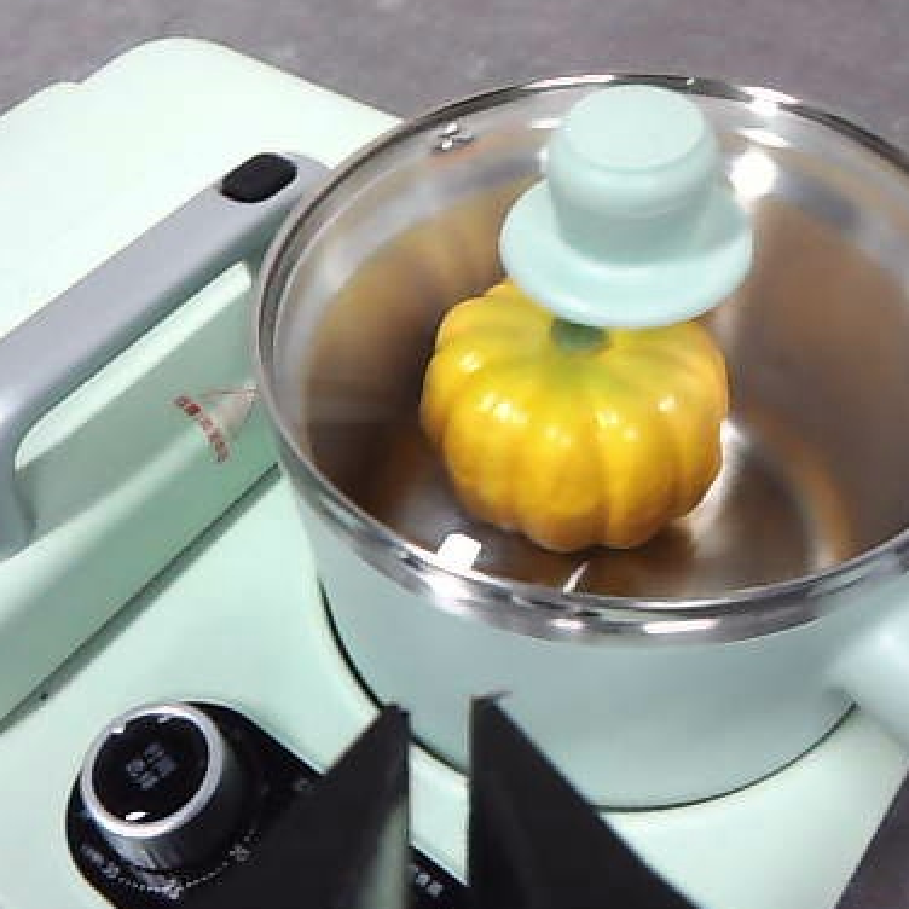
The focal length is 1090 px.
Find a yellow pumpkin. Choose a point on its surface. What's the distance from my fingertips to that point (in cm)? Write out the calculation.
Where the fingertips would meet: at (443, 739), depth ≈ 12.3 cm
Yellow pumpkin: at (574, 433), depth ≈ 26.6 cm
Forward = object depth - fingertip depth = 26.6 - 12.3 = 14.3 cm
Right of the fingertips ≈ 3.3 cm
Down from the fingertips ≈ -4.0 cm
Total distance = √(forward² + right² + down²) = √(14.3² + 3.3² + (-4.0)²) = 15.2 cm
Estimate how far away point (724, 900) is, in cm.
24.2
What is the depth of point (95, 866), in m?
0.254
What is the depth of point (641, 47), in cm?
55.4
